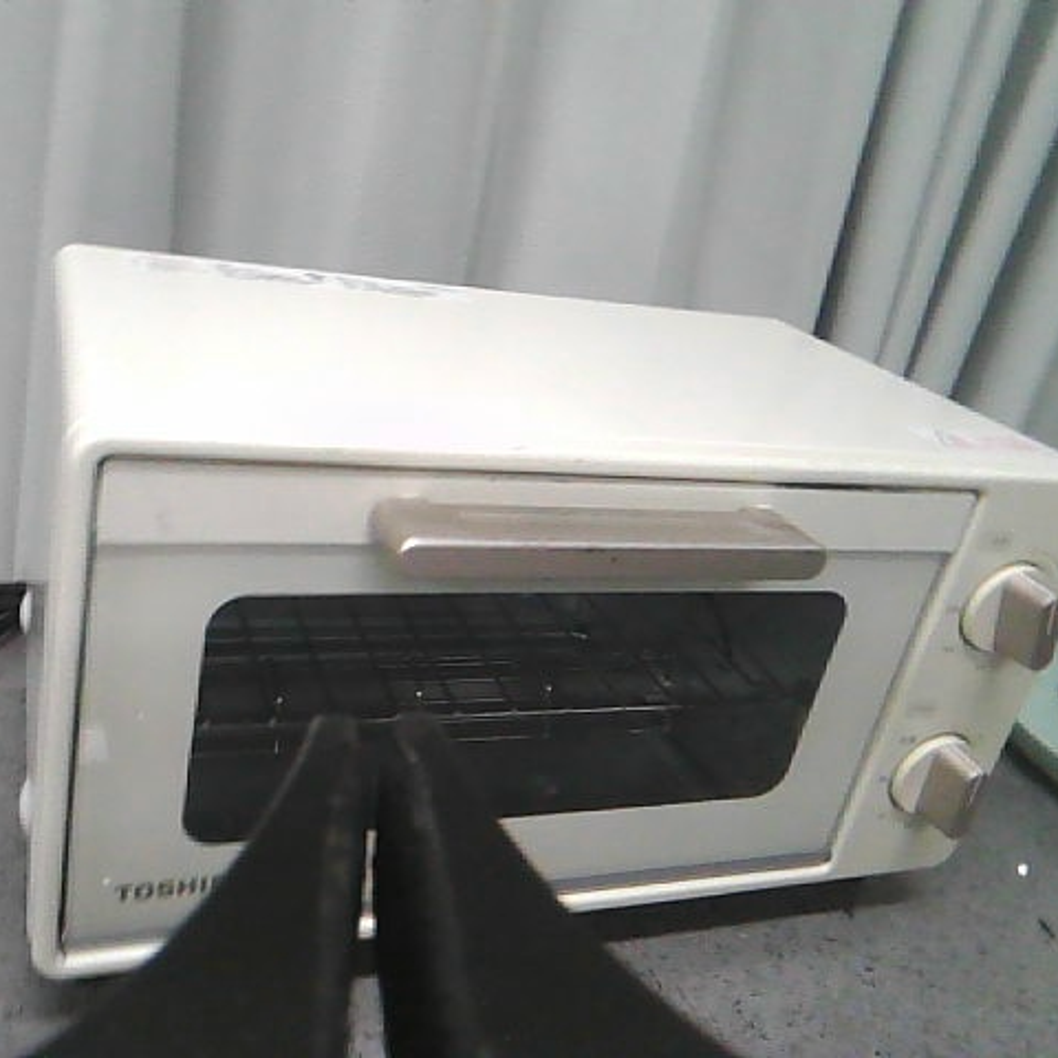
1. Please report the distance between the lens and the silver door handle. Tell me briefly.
Around 28.7cm.
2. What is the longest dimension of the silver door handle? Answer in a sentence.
It comes to about 13.3cm.
